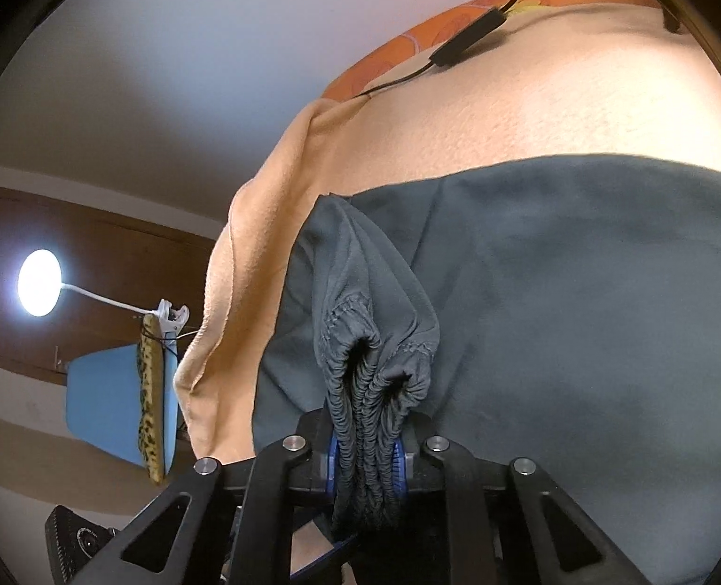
What's the front-to-back distance from point x=427, y=109 to point x=182, y=231, relative to the camera in centimetres? Roughly is fine. Tell me briefly. -> Something like 105 centimeters.
What's the range from the camera to point x=481, y=125 in centimetres? Roughly is fine. Tell me briefly. -> Around 12 centimeters.
Please report the distance between the lens and point x=335, y=453. Use centimetres. Roughly is fine. Tell me briefly. -> Roughly 7 centimeters from the viewpoint.
